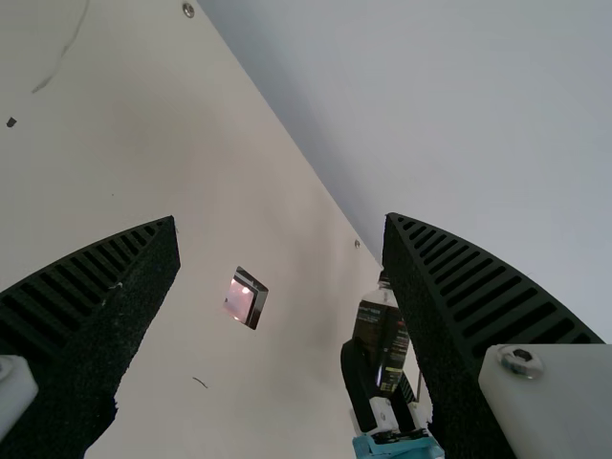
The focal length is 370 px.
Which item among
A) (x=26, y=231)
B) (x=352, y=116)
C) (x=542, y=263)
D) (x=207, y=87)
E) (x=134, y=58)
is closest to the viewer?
(x=26, y=231)

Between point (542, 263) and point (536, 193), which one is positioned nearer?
point (536, 193)

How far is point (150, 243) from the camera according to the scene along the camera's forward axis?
0.111 metres

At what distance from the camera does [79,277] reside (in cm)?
9.2

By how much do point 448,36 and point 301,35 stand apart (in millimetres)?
150

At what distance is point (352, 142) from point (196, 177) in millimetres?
238

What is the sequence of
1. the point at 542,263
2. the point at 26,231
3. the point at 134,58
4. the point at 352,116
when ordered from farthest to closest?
the point at 542,263, the point at 352,116, the point at 134,58, the point at 26,231

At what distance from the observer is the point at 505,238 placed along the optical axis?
0.592m

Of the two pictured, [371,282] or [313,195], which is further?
[371,282]

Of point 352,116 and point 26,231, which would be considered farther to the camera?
point 352,116

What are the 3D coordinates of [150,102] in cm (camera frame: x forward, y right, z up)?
(31.2, -13.1, 10.2)

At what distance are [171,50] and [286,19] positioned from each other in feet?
0.419

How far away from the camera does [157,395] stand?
0.311m

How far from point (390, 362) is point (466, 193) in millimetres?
286

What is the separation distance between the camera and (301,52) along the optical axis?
41.3cm

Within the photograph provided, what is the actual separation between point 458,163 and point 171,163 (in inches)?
14.41

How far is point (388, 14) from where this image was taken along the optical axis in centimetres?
36.2

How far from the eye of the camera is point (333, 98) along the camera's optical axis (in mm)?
456

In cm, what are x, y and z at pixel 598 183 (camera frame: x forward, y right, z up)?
(46.7, 37.0, 5.1)

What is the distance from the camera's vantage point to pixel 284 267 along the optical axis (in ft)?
1.502

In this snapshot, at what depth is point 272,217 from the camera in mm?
441

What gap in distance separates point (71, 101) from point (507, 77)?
1.326 ft

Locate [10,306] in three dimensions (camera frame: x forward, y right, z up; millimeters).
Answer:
(80, -64, -18)
